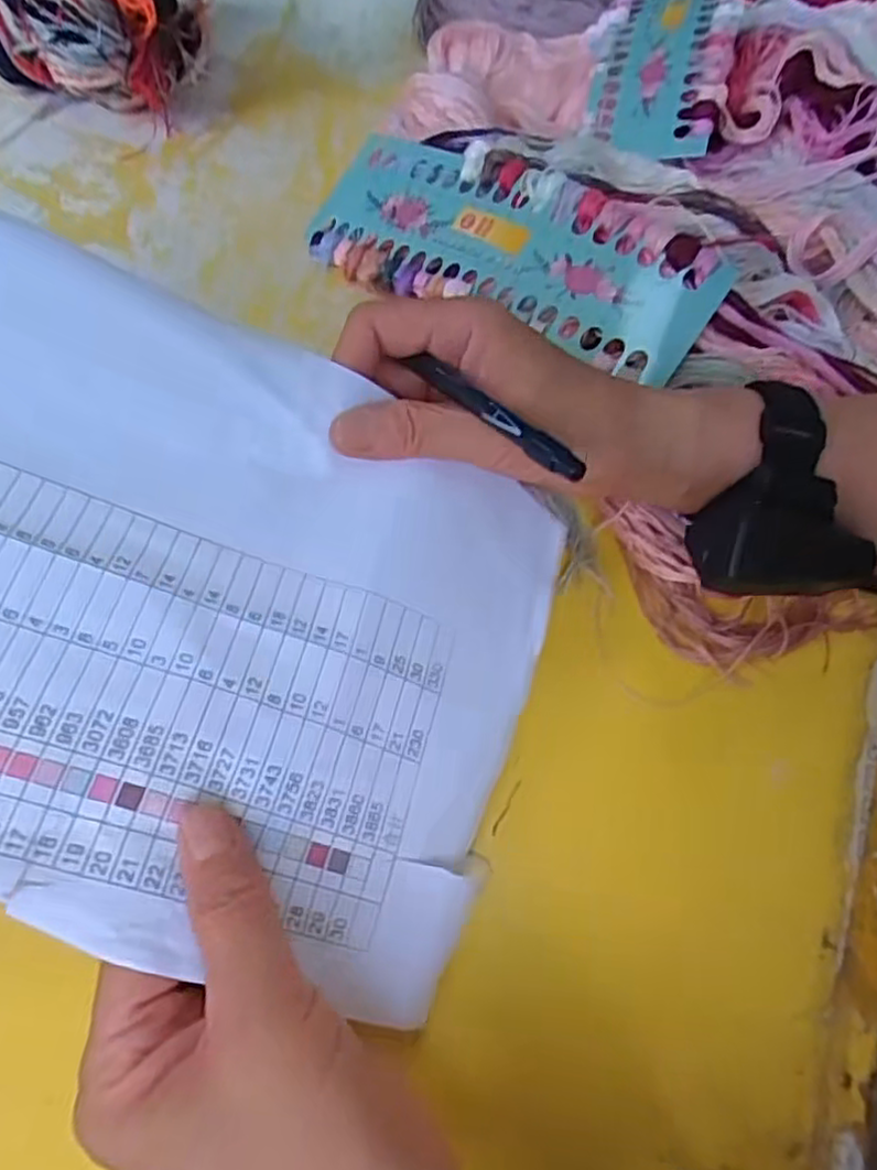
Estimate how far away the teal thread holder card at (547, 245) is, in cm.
42.1
